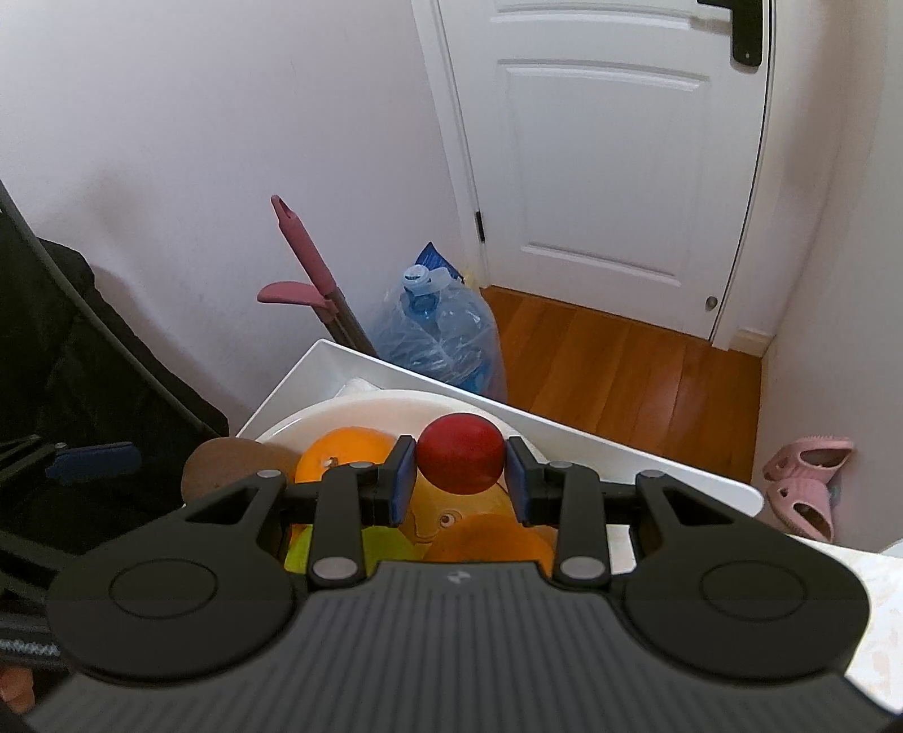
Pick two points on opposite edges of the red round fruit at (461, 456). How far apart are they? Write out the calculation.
Physical size ≈ 2.7 cm
Endpoints: (461, 413), (461, 494)
Size in pixels = 494 − 413 = 81 px
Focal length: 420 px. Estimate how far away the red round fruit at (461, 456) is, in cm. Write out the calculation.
Depth = focal length × physical size / size in pixels = 420 × 2.7 / 81 = 14.0 cm
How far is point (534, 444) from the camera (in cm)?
20.7
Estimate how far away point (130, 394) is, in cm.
38.9
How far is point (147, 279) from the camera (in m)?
0.52
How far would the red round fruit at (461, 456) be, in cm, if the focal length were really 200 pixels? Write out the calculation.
Depth = focal length × physical size / size in pixels = 200 × 2.7 / 81 = 6.7 cm
